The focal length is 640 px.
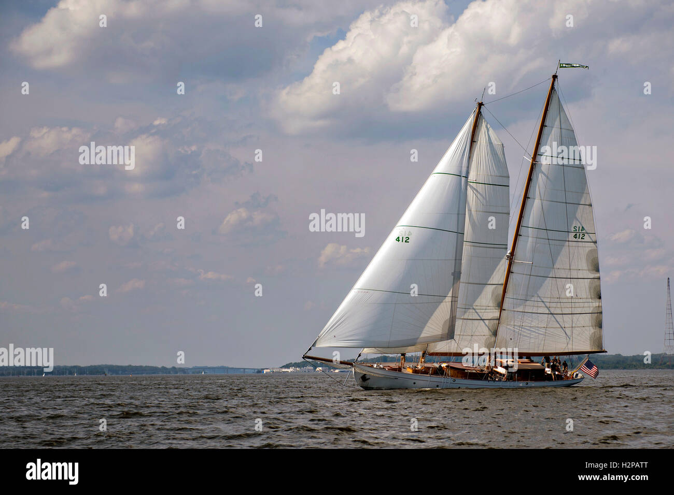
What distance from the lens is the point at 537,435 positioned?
98.8 ft

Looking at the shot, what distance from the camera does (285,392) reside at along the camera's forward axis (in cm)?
6925

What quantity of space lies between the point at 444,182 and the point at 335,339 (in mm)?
15632

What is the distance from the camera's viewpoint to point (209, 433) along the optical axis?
3256cm

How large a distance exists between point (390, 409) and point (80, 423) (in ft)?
62.1

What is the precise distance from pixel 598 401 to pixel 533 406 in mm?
9146

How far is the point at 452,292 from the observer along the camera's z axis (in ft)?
174

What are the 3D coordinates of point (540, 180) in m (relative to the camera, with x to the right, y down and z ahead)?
(17.83, -5.84, 56.47)

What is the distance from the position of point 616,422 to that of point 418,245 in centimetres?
2078

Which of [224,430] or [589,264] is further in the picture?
[589,264]

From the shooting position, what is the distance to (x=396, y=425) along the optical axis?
3350 cm

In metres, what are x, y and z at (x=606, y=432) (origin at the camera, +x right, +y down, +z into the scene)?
(13.07, 8.97, 31.27)

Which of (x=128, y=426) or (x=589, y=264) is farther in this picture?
(x=589, y=264)

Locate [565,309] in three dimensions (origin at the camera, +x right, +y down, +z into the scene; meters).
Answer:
(20.32, 5.56, 57.34)

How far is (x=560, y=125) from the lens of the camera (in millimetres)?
56750

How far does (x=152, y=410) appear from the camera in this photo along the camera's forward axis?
1823 inches

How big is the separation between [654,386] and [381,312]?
4739cm

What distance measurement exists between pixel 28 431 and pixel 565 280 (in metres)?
43.6

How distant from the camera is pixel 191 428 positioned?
34656 millimetres

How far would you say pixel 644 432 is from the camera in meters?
31.5
